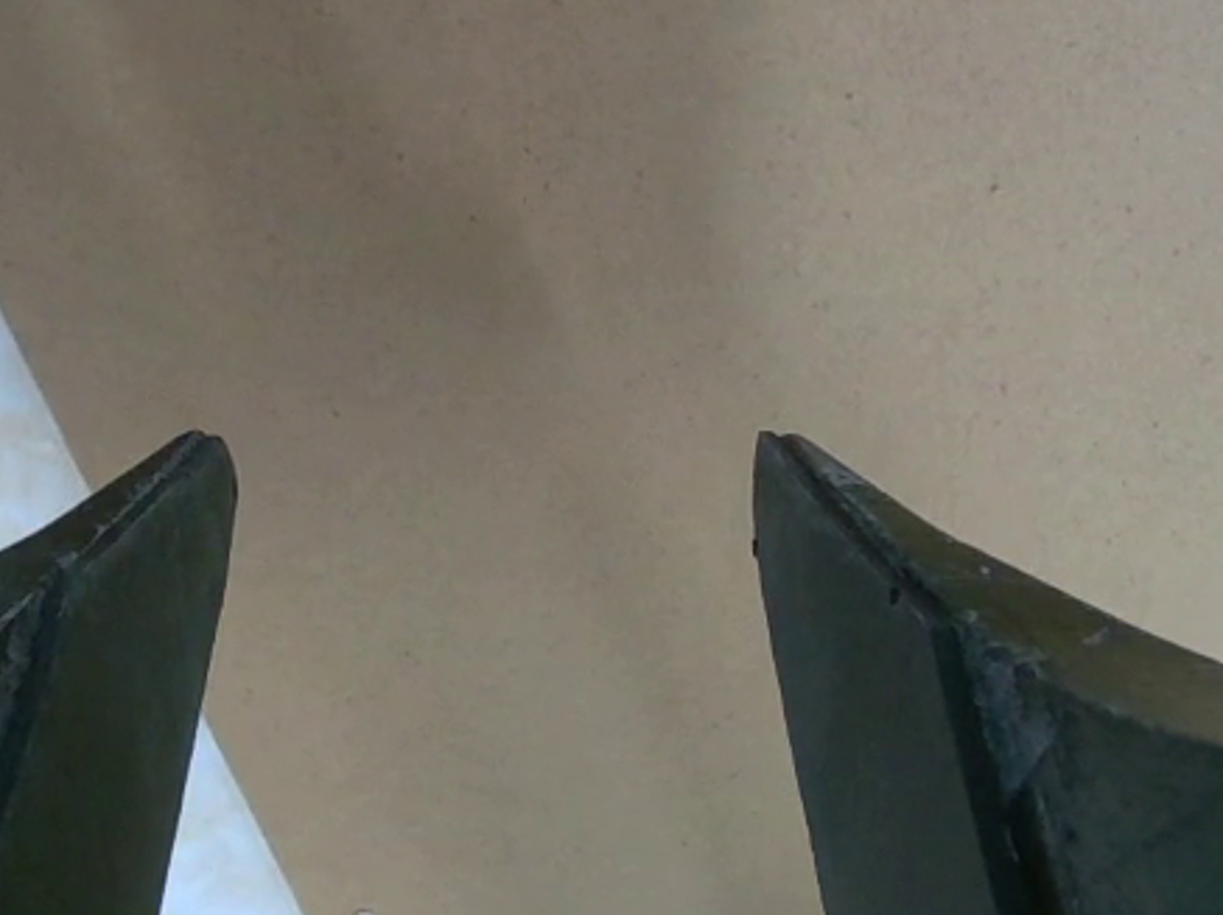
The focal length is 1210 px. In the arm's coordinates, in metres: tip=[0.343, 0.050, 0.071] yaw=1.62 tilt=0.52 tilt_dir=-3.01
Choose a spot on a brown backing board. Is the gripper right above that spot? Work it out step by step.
Brown backing board: pixel (614, 48)
Where the gripper would land: (506, 310)
Offset right in the image ≈ 0.016 m
Offset up in the image ≈ 0.043 m
Image right, in the arm's axes = (cos(yaw), sin(yaw)) = (cos(1.62), sin(1.62)) = (-0.049, 0.999)
Image up, in the arm's axes = (-sin(yaw), cos(yaw)) = (-0.999, -0.049)
Move = offset right · image right + offset up · image up = 0.016 · (-0.049, 0.999) + 0.043 · (-0.999, -0.049) = (-0.044, 0.014) m
Goal = tip + move = (0.343, 0.050) + (-0.044, 0.014) = (0.299, 0.064) m
Length of the move = √((-0.044)² + 0.014²) = 0.046 m
Lined up (within 0.02 m)? 0.046 ≥ 0.02, so no
